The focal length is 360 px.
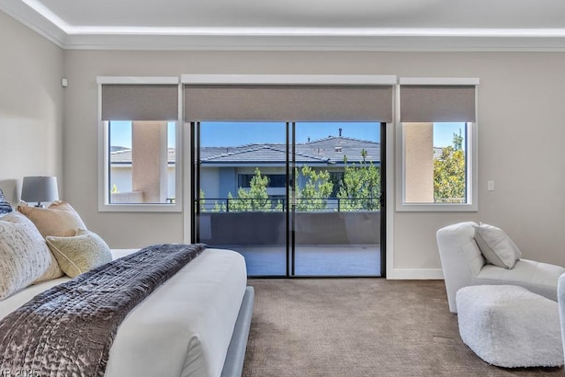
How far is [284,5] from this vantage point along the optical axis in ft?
11.6

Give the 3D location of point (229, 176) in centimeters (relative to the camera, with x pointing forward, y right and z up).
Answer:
(440, -64, 15)

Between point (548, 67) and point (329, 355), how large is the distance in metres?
4.23

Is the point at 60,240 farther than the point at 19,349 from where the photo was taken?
Yes

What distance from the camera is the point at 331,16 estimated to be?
3762 mm

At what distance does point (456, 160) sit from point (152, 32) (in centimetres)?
384

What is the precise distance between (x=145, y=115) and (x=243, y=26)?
58.9 inches

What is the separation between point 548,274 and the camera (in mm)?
2870

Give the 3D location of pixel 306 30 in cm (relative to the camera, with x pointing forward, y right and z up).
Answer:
(412, 27, 178)

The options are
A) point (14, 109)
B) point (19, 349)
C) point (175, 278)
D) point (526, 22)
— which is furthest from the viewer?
point (526, 22)

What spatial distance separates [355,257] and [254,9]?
302cm

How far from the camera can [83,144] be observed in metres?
4.21

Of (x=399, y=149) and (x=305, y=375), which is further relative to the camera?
(x=399, y=149)

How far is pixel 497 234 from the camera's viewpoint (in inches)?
121

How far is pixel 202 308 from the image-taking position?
1582 millimetres

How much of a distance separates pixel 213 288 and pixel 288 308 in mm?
1646

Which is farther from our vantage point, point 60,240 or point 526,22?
point 526,22

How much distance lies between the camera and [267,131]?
4370mm

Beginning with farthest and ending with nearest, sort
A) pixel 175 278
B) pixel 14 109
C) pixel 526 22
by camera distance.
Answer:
1. pixel 526 22
2. pixel 14 109
3. pixel 175 278

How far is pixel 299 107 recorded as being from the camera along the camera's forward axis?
4.21 meters

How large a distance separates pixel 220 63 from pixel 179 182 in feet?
4.76

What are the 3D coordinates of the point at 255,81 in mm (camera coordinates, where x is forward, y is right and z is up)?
(4177, -306, 1227)

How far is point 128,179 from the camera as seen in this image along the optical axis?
14.1 feet
